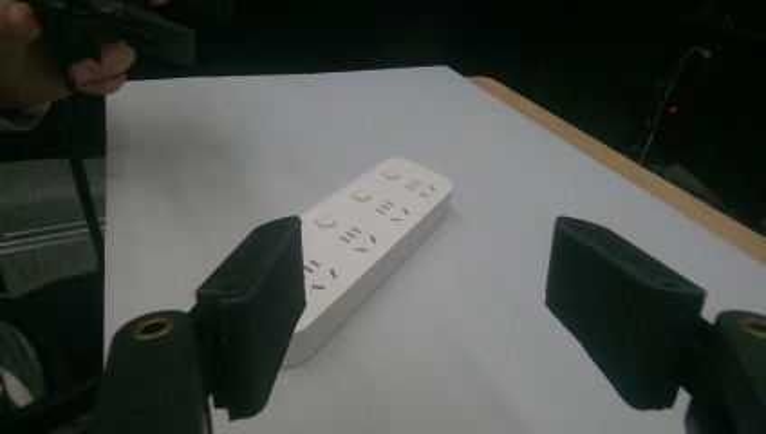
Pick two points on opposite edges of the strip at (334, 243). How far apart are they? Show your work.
Physical span ≈ 7.5 cm
Opposite edges: (303, 213), (379, 286)
Span in the image = sqrt((379 - 303)^2 + (286 - 213)^2) = 105 px
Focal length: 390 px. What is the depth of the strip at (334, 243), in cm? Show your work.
Distance = focal length * physical span / span in the image = 390 * 7.5 / 105 = 27.9 cm
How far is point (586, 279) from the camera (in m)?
0.084
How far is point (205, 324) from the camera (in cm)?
6.5
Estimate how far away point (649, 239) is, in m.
0.372
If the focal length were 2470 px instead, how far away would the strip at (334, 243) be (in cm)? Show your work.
Distance = focal length * physical span / span in the image = 2470 * 7.5 / 105 = 176.4 cm
